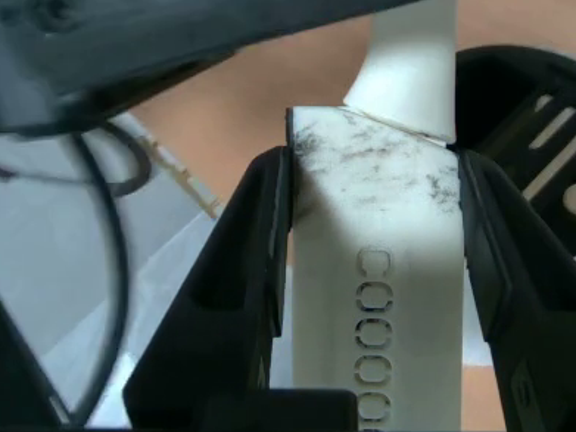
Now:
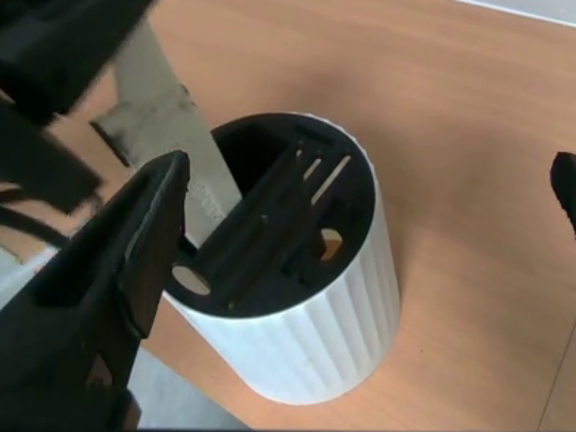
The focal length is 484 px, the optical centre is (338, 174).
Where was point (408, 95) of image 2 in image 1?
out of view
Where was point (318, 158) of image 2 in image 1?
[571, 106]
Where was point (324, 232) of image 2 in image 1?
out of view
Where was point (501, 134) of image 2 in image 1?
out of view
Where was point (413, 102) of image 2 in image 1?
out of view
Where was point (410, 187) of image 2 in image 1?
out of view
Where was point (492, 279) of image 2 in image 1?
out of view
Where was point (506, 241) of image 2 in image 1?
out of view
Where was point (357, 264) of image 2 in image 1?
out of view
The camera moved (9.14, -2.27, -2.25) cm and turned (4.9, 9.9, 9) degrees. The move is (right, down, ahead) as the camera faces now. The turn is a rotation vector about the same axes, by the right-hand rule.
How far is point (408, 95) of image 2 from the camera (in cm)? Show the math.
Same point in image 1: out of view, so can't triangulate
Estimated depth: about 61.4 cm
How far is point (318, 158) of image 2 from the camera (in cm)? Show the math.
Same point in image 1: (571, 106)
Lens distortion: small
With the camera's turn undone = (571, 106) rotated by (-4.9, -9.9, -9) degrees = (464, 124)
Disparity in x = 464 - 318 = 146 px
Pixels from centre = 464 - 338 = 126 px
Depth = (focal length * move right - pixels from centre * move ahead) / disparity = (484 * 9.14 - 126 * (-2.25)) / 146 = (4423.76 - (-283.5)) / 146 = 4707.26 / 146 = 32.2 cm
